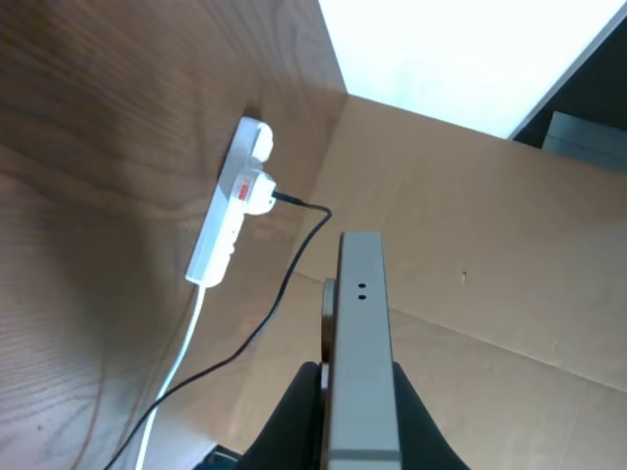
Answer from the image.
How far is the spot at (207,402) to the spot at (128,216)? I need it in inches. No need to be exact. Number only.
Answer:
18
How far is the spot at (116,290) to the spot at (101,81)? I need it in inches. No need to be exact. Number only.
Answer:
7
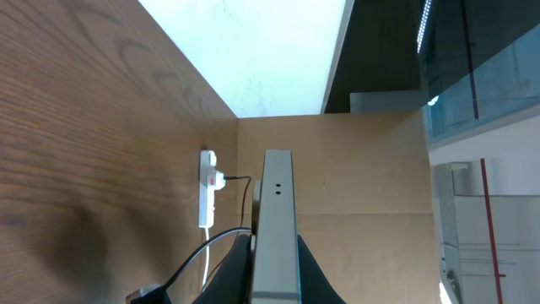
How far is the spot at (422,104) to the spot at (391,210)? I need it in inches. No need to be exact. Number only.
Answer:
18
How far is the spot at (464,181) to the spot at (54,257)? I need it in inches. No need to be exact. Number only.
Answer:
136
